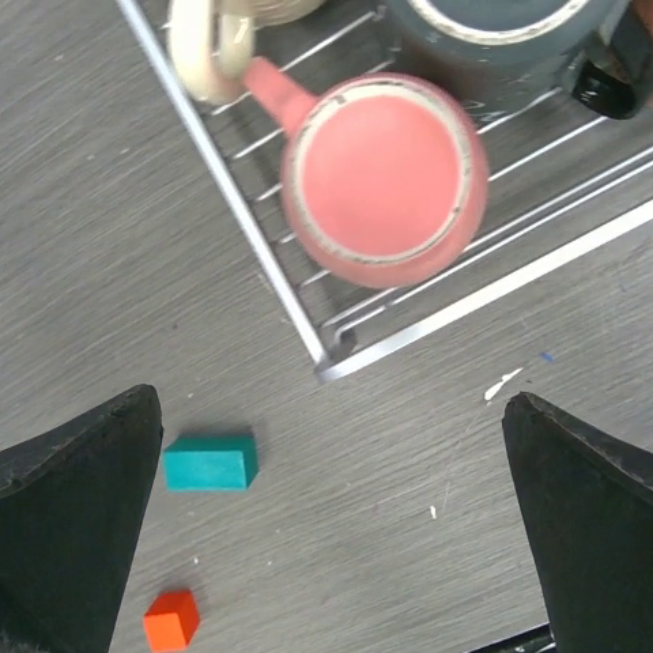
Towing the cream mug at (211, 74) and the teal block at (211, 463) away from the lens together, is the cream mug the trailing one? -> Yes.
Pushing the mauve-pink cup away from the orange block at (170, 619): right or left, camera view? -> Right.
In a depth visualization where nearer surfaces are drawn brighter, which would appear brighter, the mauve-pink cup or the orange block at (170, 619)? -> The mauve-pink cup.
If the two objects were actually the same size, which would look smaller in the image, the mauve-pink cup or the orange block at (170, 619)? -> The orange block.
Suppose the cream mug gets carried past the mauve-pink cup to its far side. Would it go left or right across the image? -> Right.
